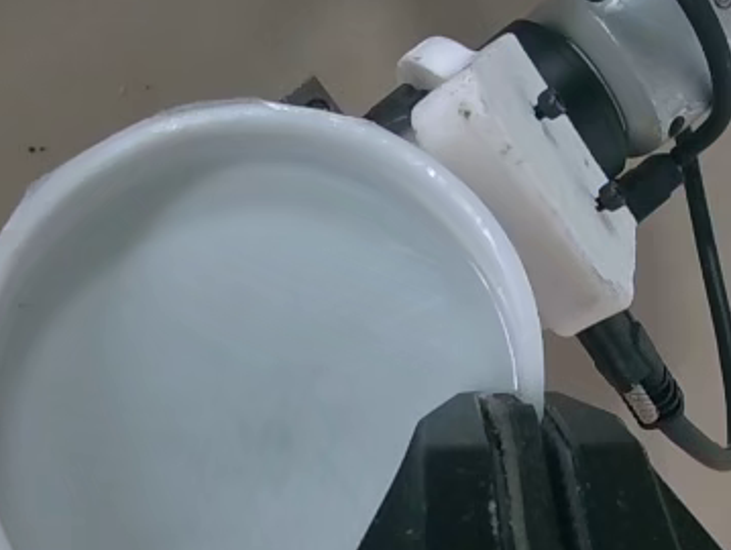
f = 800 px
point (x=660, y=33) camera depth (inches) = 7.1
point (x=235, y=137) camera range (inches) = 3.8
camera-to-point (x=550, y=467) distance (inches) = 2.9
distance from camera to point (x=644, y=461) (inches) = 2.7
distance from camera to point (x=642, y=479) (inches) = 2.7
